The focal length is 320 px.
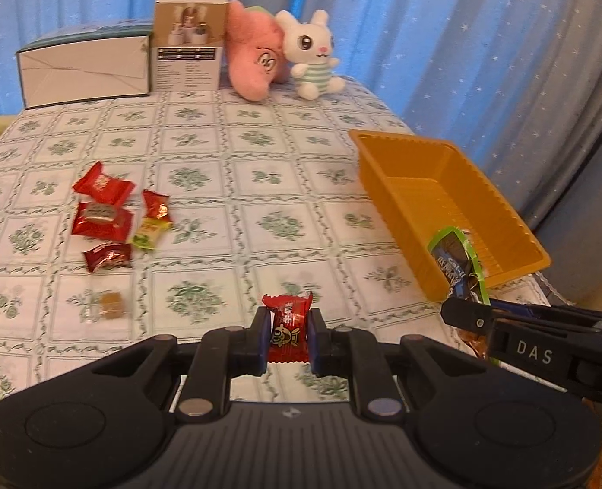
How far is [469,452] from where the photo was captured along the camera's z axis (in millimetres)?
44

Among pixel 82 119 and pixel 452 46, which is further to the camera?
pixel 452 46

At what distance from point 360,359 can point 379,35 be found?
950 mm

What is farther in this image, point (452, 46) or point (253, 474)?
point (452, 46)

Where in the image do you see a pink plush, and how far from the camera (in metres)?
(256, 56), 0.547 metres

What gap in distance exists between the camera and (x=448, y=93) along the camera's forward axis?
2.797 ft

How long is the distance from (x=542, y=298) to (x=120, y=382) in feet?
1.73

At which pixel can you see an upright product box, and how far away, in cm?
[189, 46], 49.0 cm

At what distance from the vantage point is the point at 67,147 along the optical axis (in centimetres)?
37.5

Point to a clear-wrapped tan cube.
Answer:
[110, 307]

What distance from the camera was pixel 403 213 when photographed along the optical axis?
333mm

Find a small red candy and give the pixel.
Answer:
[289, 331]

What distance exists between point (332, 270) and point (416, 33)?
0.81m

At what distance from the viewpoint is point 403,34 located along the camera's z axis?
75.3 centimetres

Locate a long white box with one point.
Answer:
[83,71]

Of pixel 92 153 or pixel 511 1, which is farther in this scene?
pixel 511 1

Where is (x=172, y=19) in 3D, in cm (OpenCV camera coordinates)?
(-22.6, -40.2, 44.0)

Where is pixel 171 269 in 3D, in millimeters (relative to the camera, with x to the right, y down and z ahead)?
(-127, 25, 301)

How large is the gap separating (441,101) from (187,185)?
85.6 centimetres

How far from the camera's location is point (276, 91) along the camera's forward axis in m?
0.62

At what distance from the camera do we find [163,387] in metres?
0.08

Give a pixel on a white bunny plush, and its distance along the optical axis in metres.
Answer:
[312, 54], 0.549 metres

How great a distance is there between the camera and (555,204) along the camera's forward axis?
3.476 ft
